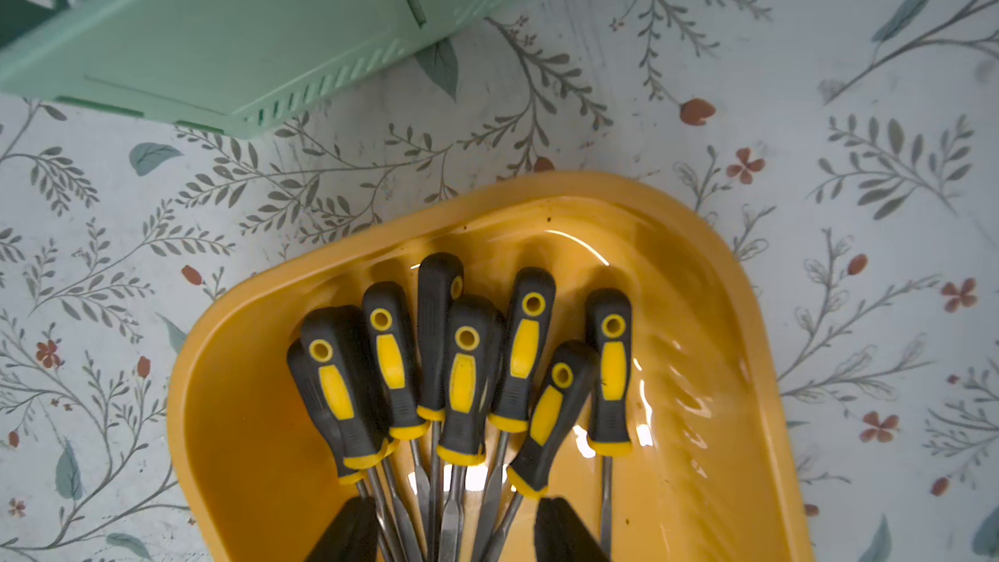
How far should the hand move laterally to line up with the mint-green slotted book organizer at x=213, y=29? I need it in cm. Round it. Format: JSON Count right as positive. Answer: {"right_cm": -6}
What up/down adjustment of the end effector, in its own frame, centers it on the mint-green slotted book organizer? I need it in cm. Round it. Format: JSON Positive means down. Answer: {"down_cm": -9}
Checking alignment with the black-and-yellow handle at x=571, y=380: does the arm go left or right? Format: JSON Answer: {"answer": "right"}
